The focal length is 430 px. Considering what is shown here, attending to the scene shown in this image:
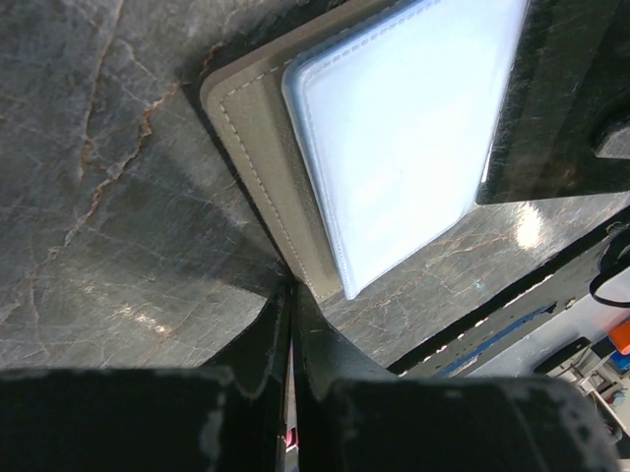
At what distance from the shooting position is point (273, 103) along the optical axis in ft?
0.271

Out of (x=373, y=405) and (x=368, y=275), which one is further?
(x=368, y=275)

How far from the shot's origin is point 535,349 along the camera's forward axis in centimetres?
47.7

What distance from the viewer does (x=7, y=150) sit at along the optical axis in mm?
73

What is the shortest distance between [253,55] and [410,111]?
3.9 cm

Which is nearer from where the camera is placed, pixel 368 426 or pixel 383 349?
pixel 368 426

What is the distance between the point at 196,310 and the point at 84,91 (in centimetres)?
7.8

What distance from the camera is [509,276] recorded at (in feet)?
0.856

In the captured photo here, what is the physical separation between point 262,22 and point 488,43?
0.052 m

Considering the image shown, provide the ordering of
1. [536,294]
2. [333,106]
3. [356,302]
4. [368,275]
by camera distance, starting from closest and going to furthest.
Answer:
[333,106]
[368,275]
[356,302]
[536,294]

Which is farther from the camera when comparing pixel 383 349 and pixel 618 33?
pixel 383 349

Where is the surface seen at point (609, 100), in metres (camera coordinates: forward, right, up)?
(0.123, 0.083, 0.038)

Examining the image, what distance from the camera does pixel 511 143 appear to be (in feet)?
0.432

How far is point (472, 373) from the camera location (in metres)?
0.394

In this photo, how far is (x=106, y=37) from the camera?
0.224 ft

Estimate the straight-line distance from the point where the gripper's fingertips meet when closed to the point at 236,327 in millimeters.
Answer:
24

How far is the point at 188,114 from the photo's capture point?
8.5 centimetres

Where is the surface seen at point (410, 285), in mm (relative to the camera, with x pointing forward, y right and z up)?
(200, 44, -23)

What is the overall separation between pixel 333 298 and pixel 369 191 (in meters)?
0.071

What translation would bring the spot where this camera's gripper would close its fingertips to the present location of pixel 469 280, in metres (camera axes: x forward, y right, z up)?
(0.083, 0.091, -0.005)

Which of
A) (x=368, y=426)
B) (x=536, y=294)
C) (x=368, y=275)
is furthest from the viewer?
(x=536, y=294)

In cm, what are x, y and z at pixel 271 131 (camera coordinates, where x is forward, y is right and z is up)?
(8.7, -0.9, 2.1)

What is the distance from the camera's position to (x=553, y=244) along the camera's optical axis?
259 mm

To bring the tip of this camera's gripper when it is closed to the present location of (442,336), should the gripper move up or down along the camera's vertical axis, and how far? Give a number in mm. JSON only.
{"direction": "down", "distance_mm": 49}

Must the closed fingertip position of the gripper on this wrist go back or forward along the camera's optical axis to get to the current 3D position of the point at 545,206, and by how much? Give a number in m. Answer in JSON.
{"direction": "forward", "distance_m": 0.061}

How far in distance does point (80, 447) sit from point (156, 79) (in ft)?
0.217

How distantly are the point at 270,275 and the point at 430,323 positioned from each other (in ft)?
0.472
